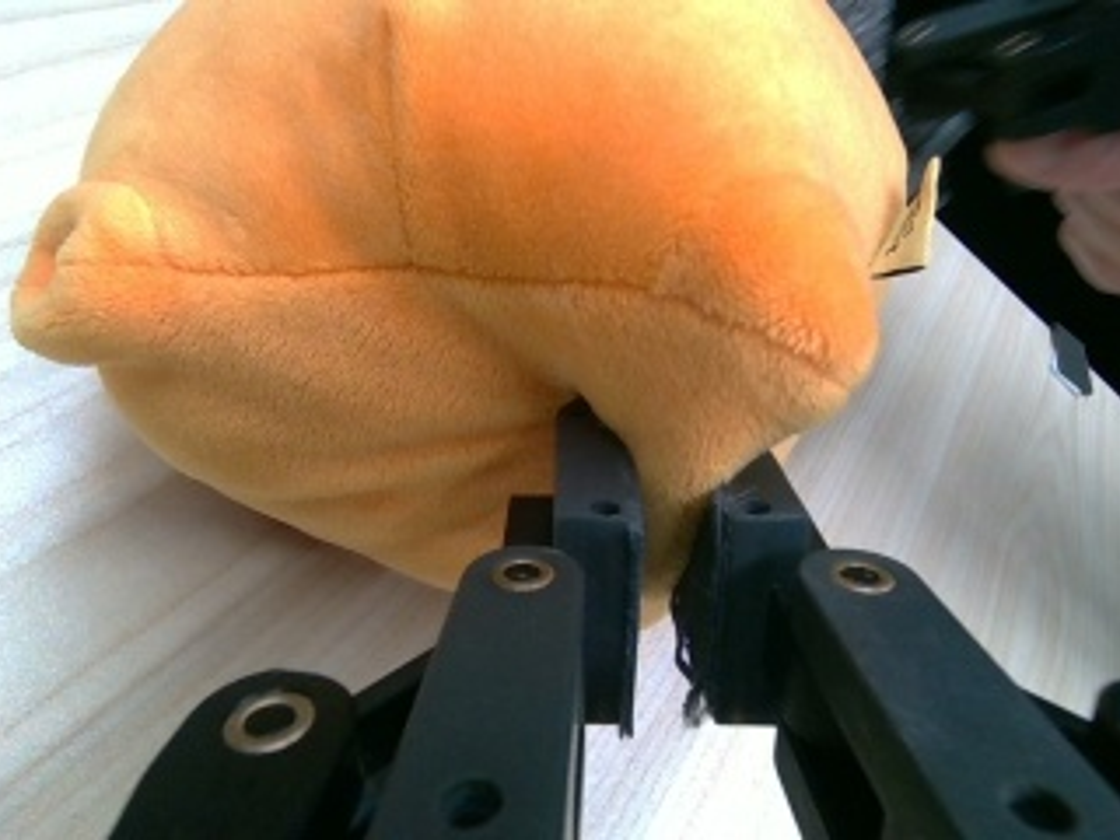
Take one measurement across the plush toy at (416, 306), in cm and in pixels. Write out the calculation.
Real span ≈ 9.5 cm
Edges: (12, 306), (873, 306)
Span in pixels = 873 - 12 = 861 px
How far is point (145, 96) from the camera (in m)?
0.09
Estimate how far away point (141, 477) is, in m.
0.14
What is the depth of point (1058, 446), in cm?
33.5
